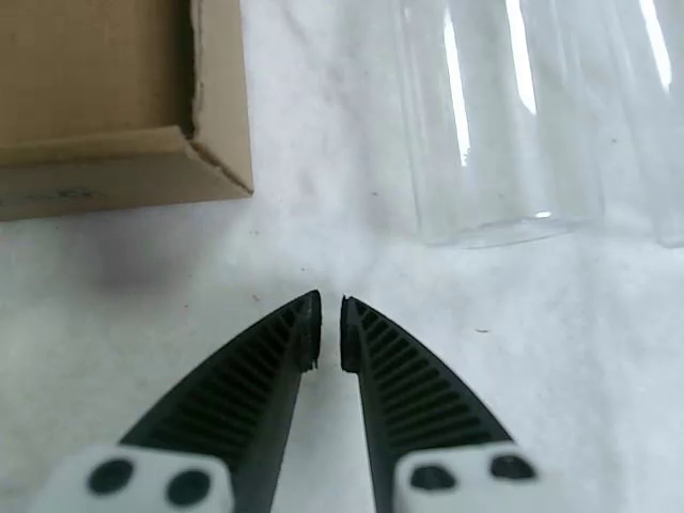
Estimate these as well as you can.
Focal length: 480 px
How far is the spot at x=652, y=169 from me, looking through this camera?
About 19.6 centimetres.
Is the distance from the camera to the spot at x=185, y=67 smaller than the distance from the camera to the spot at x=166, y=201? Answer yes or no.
Yes.
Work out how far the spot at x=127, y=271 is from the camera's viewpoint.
About 18.6 centimetres.
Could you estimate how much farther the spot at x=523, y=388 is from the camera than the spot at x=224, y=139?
About 4.3 centimetres.
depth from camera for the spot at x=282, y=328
About 12.6 centimetres.
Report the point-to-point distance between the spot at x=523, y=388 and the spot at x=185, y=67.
About 16.2 centimetres.
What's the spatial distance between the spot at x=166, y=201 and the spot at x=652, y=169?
About 19.2 centimetres.
